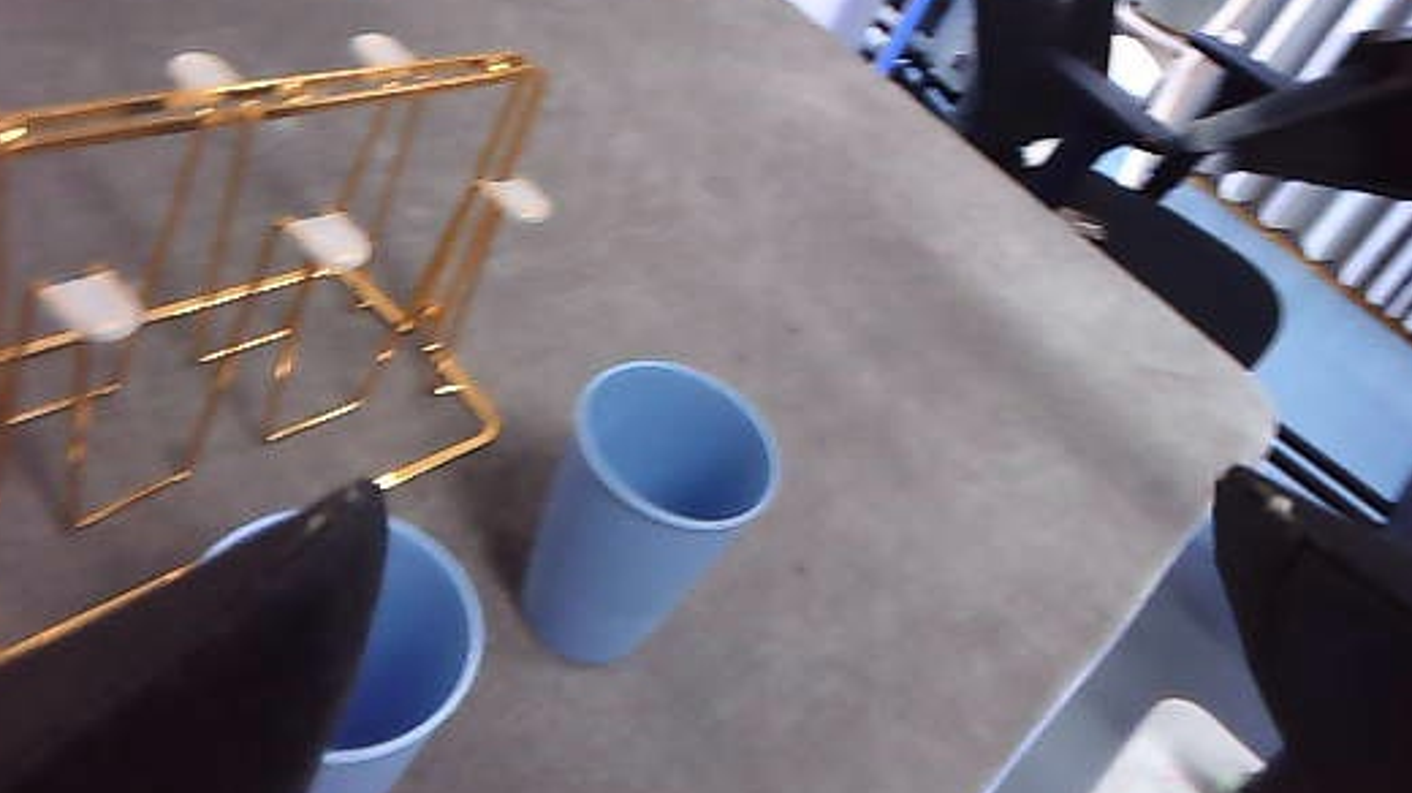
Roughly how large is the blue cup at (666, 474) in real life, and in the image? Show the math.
Physical span ≈ 12.4 cm
Endpoints: (606, 662), (699, 372)
Apparent span = √((699 - 606)² + (662 - 372)²) = 305 px
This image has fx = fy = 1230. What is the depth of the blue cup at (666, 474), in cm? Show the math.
Distance = focal length × physical span / apparent span = 1230 × 12.4 / 305 = 50.0 cm
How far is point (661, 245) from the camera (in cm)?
75.3
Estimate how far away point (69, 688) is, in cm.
8.7
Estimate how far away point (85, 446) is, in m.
0.481
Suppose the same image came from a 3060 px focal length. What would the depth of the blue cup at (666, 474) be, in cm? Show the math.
Distance = focal length × physical span / apparent span = 3060 × 12.4 / 305 = 124.4 cm
